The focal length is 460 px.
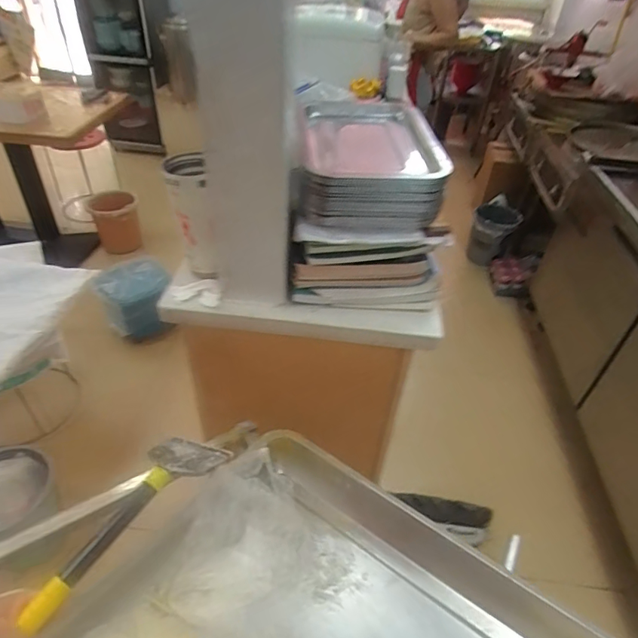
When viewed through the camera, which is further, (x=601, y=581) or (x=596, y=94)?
(x=596, y=94)

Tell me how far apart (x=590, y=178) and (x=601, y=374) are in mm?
696

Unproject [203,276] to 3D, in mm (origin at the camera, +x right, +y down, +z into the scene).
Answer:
(-174, -64, 694)

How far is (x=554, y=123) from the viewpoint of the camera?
7.334 feet

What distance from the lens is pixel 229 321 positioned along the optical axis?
0.664 m

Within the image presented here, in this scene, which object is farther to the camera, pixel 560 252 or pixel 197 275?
pixel 560 252

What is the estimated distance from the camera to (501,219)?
2440 millimetres

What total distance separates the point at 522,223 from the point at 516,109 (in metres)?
0.678

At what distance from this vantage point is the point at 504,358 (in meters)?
1.936

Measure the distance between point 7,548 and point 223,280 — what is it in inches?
18.44

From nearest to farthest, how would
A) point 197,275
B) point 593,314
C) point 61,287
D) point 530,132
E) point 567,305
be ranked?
point 197,275
point 61,287
point 593,314
point 567,305
point 530,132

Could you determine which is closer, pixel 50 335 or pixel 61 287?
pixel 50 335

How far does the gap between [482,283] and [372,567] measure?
6.562 ft

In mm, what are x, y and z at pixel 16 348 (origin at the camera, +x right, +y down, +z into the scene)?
(-760, 75, 1157)

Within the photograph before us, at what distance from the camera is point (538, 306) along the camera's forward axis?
2049 millimetres

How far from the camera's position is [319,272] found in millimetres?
648

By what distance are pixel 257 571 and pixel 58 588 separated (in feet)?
0.634

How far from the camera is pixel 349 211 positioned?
57.6cm

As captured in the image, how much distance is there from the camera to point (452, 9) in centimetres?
209.8

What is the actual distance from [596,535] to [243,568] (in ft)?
4.638

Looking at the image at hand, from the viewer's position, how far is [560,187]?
1896 mm

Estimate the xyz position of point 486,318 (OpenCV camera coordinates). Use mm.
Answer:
(754, -2, 2081)

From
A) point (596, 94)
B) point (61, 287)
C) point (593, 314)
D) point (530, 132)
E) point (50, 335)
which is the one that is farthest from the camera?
point (530, 132)
